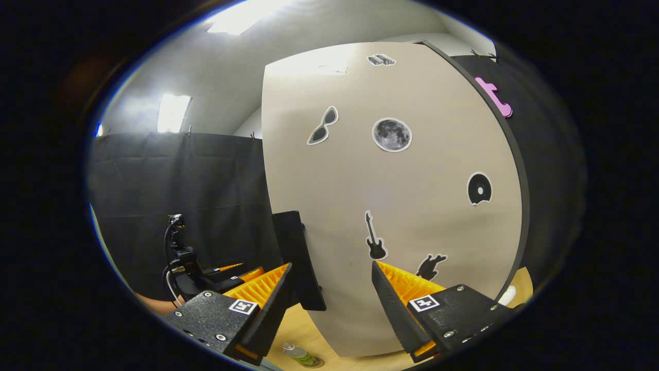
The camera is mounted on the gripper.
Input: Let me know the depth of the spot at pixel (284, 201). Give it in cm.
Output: Approx. 17.3cm
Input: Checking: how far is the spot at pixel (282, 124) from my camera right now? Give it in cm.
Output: Approx. 18.4cm
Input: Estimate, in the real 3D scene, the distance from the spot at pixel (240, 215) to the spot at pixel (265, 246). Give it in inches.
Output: Approx. 10.9in
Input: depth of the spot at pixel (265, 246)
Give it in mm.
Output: Approx. 946mm
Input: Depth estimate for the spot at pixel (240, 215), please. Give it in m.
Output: Approx. 0.932m
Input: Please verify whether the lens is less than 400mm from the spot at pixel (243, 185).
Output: No
